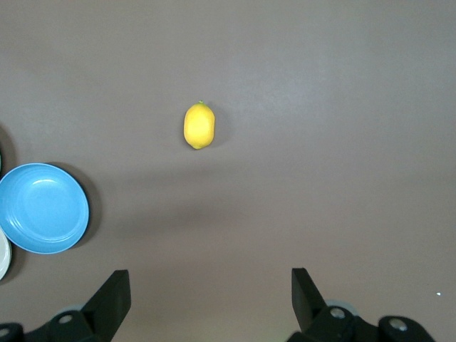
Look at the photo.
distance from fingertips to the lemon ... 38.4 cm.
